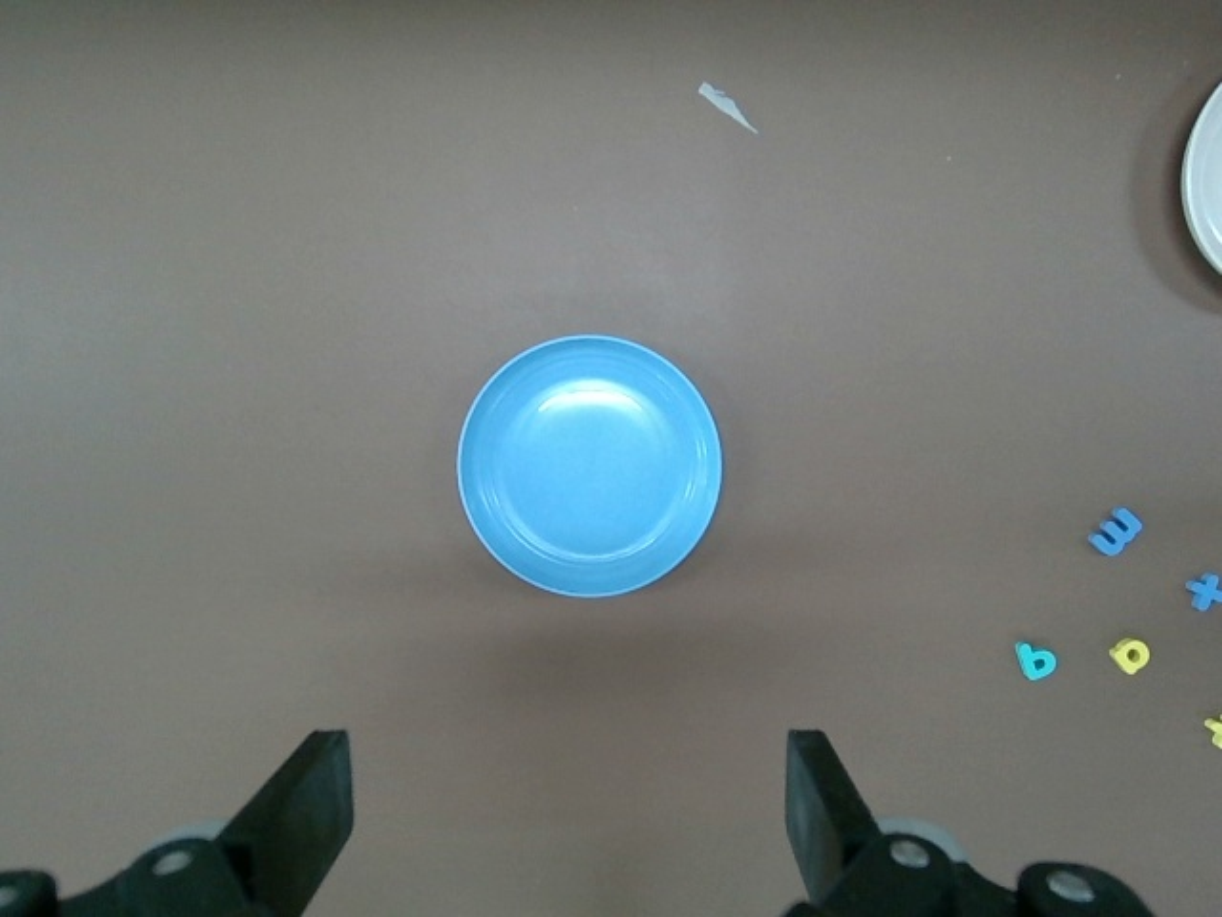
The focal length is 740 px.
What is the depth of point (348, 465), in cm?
57.5
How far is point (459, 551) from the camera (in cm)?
58.2
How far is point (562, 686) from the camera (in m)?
0.593
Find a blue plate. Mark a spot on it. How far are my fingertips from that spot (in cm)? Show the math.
Where the fingertips would meet: at (570, 746), depth ~ 16.4 cm
Blue plate: at (587, 447), depth ~ 56.9 cm
Ahead = object depth - fingertip depth = 56.9 - 16.4 = 40.5 cm
Right of the fingertips ~ -1.3 cm
Down from the fingertips ~ -7.7 cm
Total distance = sqrt(ahead**2 + right**2 + down**2) = sqrt(40.5**2 + (-1.3)**2 + (-7.7)**2) = 41.2 cm
